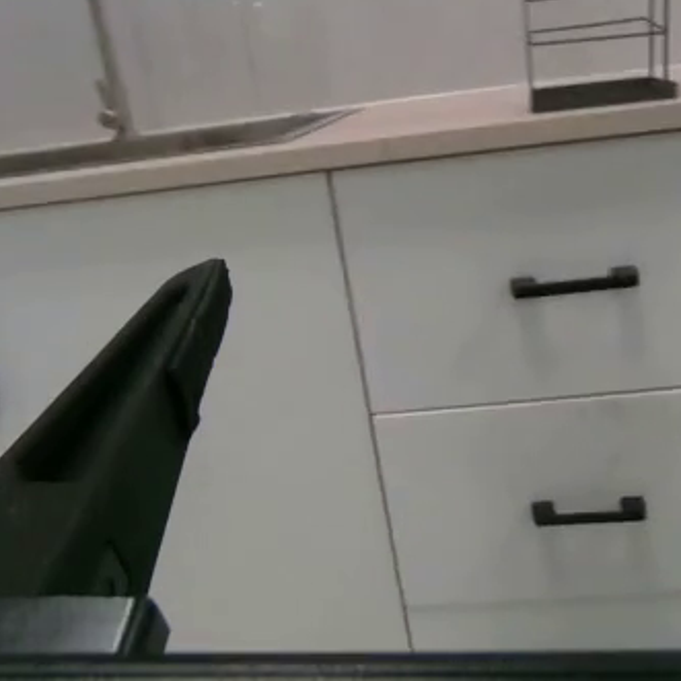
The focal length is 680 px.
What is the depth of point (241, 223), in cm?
54.8
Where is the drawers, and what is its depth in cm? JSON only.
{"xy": [575, 352], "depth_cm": 57.5}
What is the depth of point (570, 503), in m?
0.622
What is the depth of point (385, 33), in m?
1.053
